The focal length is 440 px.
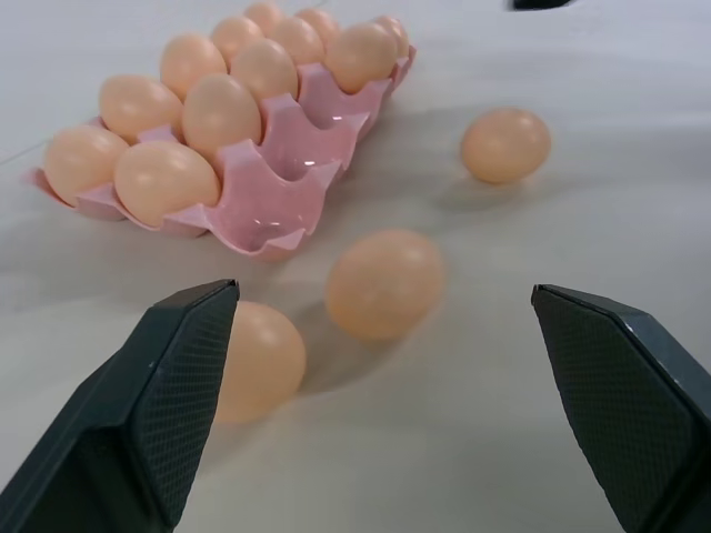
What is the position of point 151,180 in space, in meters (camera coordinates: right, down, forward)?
(-0.083, -0.036, 0.177)

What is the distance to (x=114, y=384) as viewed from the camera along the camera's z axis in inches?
2.39

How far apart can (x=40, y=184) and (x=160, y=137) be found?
0.184 feet

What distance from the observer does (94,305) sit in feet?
0.62

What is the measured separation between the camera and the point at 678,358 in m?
0.07

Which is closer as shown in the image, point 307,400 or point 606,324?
point 606,324

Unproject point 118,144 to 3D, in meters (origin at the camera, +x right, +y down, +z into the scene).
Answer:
(-0.107, -0.056, 0.196)

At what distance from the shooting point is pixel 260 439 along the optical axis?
0.14 metres

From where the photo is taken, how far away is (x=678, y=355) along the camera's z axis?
66 millimetres

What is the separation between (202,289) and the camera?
3.62 inches

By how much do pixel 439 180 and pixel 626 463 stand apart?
0.18 metres

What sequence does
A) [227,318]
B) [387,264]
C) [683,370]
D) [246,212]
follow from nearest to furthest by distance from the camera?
[683,370]
[227,318]
[387,264]
[246,212]

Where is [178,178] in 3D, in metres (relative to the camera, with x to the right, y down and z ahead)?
(-0.073, -0.037, 0.179)

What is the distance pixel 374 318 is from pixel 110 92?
17.3 cm

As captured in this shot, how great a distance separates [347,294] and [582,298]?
2.79 inches

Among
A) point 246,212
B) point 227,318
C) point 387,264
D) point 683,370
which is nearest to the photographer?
point 683,370

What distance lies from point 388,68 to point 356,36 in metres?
0.03

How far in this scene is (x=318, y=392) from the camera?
0.15 meters

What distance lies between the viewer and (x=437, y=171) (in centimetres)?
24.0

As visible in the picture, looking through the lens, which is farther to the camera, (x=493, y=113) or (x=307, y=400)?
(x=493, y=113)

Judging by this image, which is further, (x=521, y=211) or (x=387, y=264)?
(x=521, y=211)

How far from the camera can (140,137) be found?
20.7 cm

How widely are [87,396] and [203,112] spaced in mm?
171
